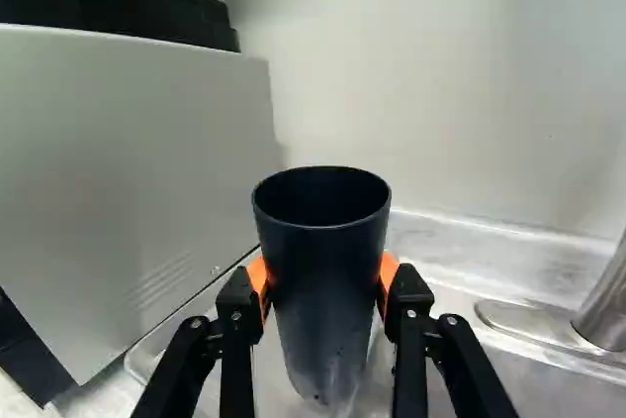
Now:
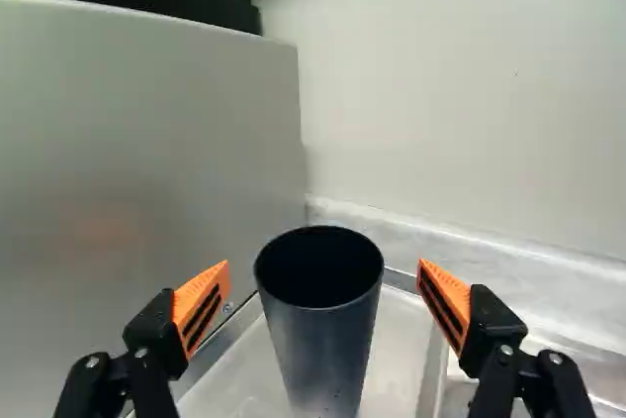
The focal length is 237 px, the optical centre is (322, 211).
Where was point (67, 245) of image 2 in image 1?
[94, 200]
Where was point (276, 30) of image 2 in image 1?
[251, 47]
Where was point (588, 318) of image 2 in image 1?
[508, 272]
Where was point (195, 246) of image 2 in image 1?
[186, 215]
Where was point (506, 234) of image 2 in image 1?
[442, 209]
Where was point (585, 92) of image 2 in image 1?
[486, 93]
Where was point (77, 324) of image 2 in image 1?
[98, 262]
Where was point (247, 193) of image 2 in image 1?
[228, 177]
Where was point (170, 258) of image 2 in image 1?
[167, 221]
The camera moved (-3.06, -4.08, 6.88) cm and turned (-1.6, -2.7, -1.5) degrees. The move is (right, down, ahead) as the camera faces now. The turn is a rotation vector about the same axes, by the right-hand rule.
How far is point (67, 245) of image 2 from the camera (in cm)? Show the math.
In image 1: (94, 200)
Lens distortion: too large to triangulate
Estimated depth: about 14.3 cm
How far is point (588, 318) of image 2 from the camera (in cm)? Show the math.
In image 1: (508, 272)
Lens distortion: too large to triangulate
Estimated depth: about 28.3 cm
